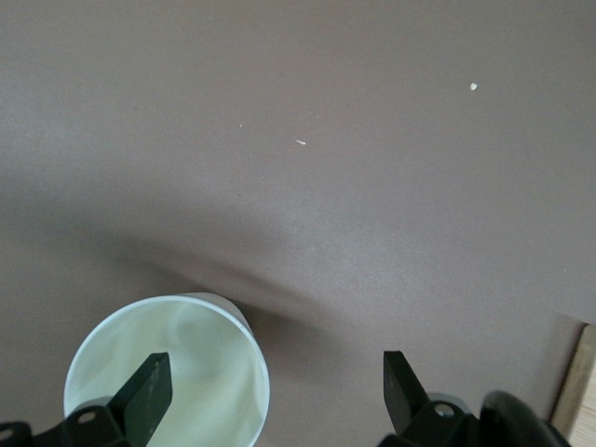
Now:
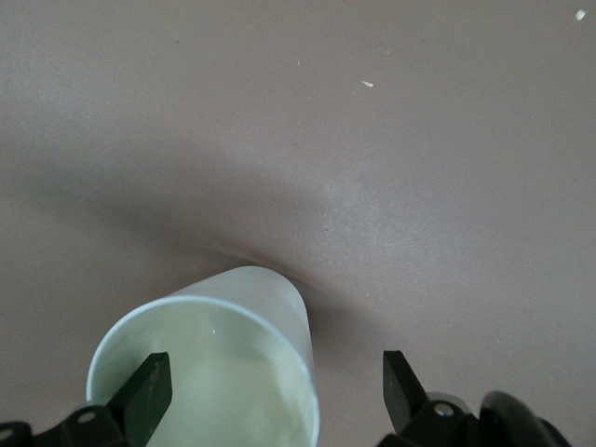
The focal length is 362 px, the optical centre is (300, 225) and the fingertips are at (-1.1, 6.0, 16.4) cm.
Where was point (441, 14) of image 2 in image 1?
[361, 84]
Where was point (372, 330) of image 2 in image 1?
[329, 347]
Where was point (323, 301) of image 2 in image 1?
[281, 322]
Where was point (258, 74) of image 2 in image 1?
[205, 135]
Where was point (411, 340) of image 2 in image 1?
[366, 355]
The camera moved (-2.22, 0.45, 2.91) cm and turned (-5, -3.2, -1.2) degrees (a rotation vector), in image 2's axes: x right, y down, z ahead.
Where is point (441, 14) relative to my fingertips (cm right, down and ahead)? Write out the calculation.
Same point in image 1: (361, 84)
Lens distortion: small
Corrected for the turn = (361, 84) rotated by (5, 3.2, 1.2) degrees = (388, 46)
Parallax in x = 388 - 441 = -53 px
Pixels from centre = 388 - 300 = 88 px
Depth = (focal length * move right - pixels from centre * move ahead) / parallax = (362 * (-2.22) - 88 * 2.91) / (-53) = (-803.64 - 256.08) / (-53) = -1059.72 / (-53) = 20.0 cm
Right of the camera: about 7.9 cm
Down from the camera: about -11.8 cm
Offset = (right, down, depth) - fingertips = (7.9, -11.8, 20.0) - (-1.1, 6.0, 16.4) = (9.0, -17.8, 3.6) cm
Between the fingers? no
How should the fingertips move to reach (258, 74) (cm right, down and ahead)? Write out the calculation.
Same point in image 1: (205, 135)
Lens distortion: small
Corrected for the turn = (205, 135) rotated by (5, 3.2, 1.2) degrees = (226, 100)
Parallax in x = 226 - 258 = -32 px
Pixels from centre = 226 - 300 = -74 px
Depth = (focal length * move right - pixels from centre * move ahead) / parallax = (362 * (-2.22) - (-74) * 2.91) / (-32) = (-803.64 - (-215.34)) / (-32) = -588.3 / (-32) = 18.4 cm
Right of the camera = (x - centre x) * depth / focal length = (258 - 300) * 18.4 / 362 = -2.1 cm
Down from the camera = (y - centre y) * depth / focal length = (74 - 225) * 18.4 / 362 = -7.7 cm
Offset = (right, down, depth) - fingertips = (-2.1, -7.7, 18.4) - (-1.1, 6.0, 16.4) = (-1.0, -13.7, 2.0) cm
Between the fingers? no
